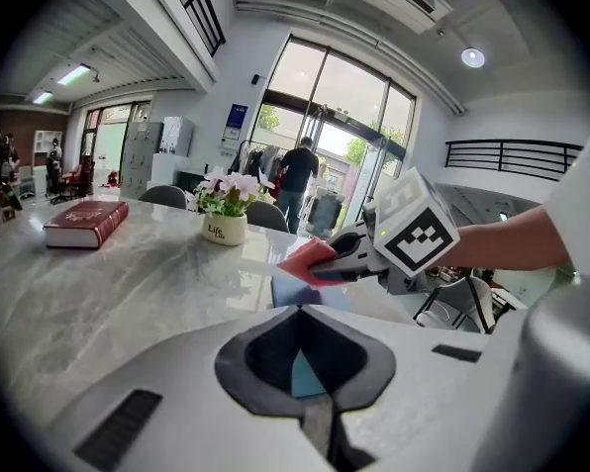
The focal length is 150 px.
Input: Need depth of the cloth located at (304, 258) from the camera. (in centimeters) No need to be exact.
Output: About 22cm
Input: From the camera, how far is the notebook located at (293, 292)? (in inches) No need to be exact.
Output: About 11in
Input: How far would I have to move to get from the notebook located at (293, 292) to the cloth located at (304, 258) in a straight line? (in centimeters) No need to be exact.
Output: About 9cm
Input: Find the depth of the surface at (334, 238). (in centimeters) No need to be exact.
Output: About 24cm
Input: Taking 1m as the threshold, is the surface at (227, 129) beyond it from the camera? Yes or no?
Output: Yes
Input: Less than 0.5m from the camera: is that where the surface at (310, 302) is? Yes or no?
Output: Yes
